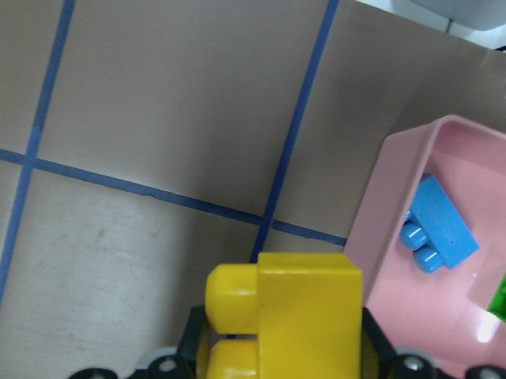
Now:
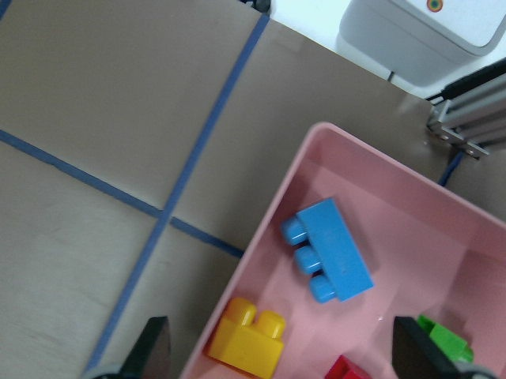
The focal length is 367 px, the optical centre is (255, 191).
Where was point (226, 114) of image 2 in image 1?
[307, 109]
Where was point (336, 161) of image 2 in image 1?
[434, 141]
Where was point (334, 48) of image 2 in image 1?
[388, 6]
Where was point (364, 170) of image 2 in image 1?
[466, 147]
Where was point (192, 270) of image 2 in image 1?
hidden
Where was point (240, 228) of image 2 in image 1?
[340, 218]
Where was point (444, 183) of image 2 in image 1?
out of view
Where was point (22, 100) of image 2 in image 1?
[101, 136]
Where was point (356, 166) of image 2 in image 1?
[459, 145]
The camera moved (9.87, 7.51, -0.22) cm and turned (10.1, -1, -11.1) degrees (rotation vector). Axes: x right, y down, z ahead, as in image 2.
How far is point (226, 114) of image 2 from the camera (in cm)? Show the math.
In image 1: (307, 109)
Lens distortion: small
Corrected for the turn = (307, 109) rotated by (-10.1, 1, 11.1) degrees = (321, 186)
Disparity in x = 321 − 226 = 95 px
Pixels from centre = 321 − 255 = 66 px
Depth = (focal length × move right − pixels from centre × move ahead) ÷ disparity = (367 × 9.87 − 66 × (-0.22)) ÷ 95 = (3622.29 − (-14.52)) ÷ 95 = 3636.81 ÷ 95 = 38.3 cm
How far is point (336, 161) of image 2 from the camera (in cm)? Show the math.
In image 1: (434, 141)
Lens distortion: small
Corrected for the turn = (434, 141) rotated by (-10.1, 1, 11.1) degrees = (442, 242)
Disparity in x = 442 − 336 = 106 px
Pixels from centre = 442 − 255 = 187 px
Depth = (focal length × move right − pixels from centre × move ahead) ÷ disparity = (367 × 9.87 − 187 × (-0.22)) ÷ 106 = (3622.29 − (-41.14)) ÷ 106 = 3663.43 ÷ 106 = 34.6 cm
